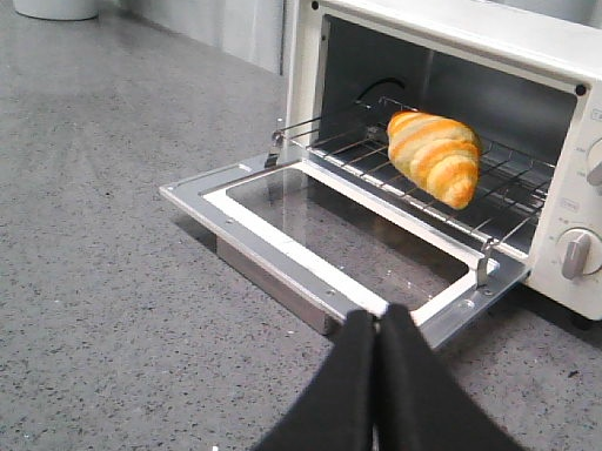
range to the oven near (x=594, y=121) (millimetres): 400
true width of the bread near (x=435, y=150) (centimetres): 6.7
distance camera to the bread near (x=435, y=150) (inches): 19.1
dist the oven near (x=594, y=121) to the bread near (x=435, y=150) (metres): 0.133
